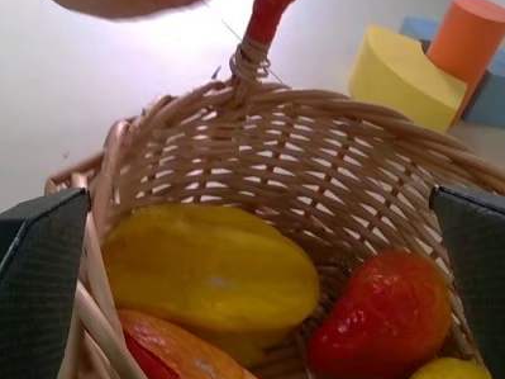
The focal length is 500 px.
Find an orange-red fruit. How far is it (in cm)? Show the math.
Position in the image: (386, 327)
Edges: (341, 296), (433, 357)
Apparent size = sqrt((433 - 341)**2 + (357 - 296)**2) = 110 px
Physical size ~ 4.3 cm
Distance = focal length * physical size / apparent size = 500 * 4.3 / 110 = 19.5 cm
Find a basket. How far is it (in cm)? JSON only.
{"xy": [338, 170], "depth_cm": 24.8}
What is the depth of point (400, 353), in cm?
19.9
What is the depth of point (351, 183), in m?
0.25
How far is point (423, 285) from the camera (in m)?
0.20
